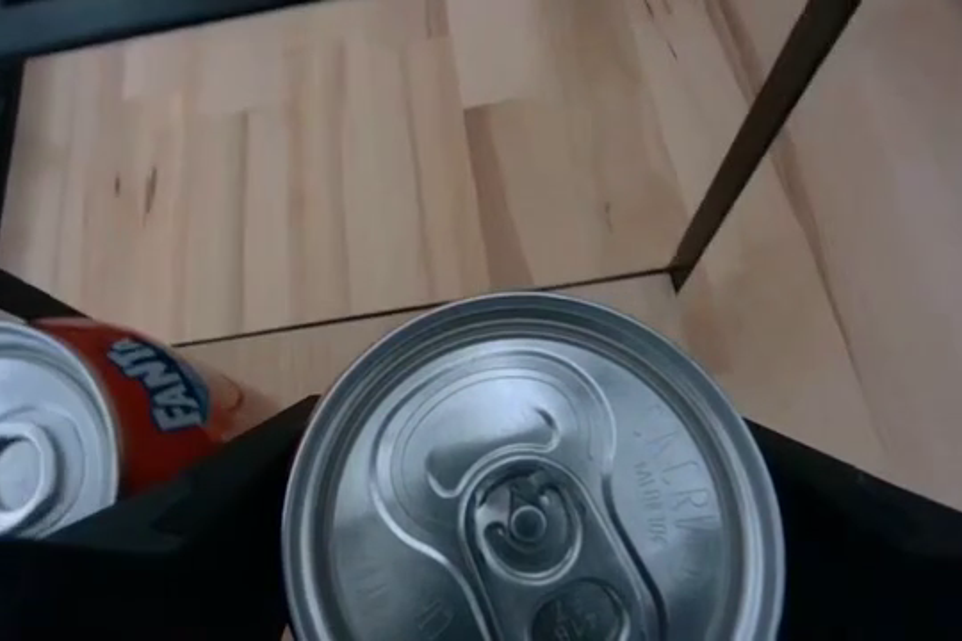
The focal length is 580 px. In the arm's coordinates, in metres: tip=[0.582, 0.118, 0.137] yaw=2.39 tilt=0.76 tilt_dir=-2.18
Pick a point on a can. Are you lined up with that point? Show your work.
Can: at (529, 490)
Going straight down, the gripper lands at: (506, 426)
Error right in the picture ~ 0.004 m
Error up in the picture ~ -0.016 m
Picture right, in the arm's axes = (cos(yaw), sin(yaw)) = (cos(2.39), sin(2.39)) = (-0.731, 0.683)
Picture up, in the arm's axes = (-sin(yaw), cos(yaw)) = (-0.683, -0.731)
Move = error right * picture right + error up * picture up = 0.004 * (-0.731, 0.683) + (-0.016) * (-0.683, -0.731) = (0.008, 0.014) m
Goal = tip + move = (0.582, 0.118) + (0.008, 0.014) = (0.590, 0.132) m
Length of the move = sqrt(0.008**2 + 0.014**2) = 0.016 m
Lined up (within 0.02 m)? 0.016 < 0.02, so yes
